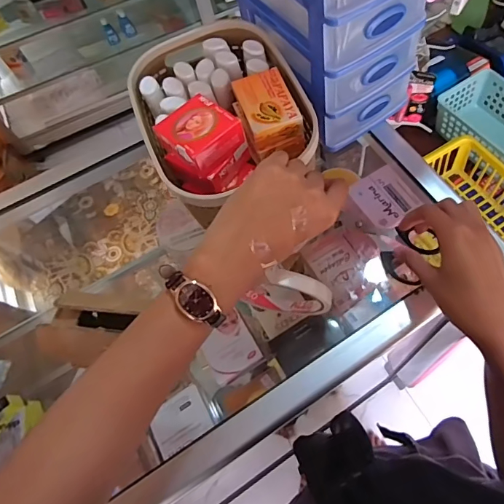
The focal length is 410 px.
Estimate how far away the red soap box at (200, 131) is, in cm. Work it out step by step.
Opposite edges: (172, 112), (238, 161)
Actual span ≈ 7.6 cm
Span in the image = sqrt((238 - 172)^2 + (161 - 112)^2) = 82 px
Depth = focal length * actual span / span in the image = 410 * 7.6 / 82 = 38.0 cm
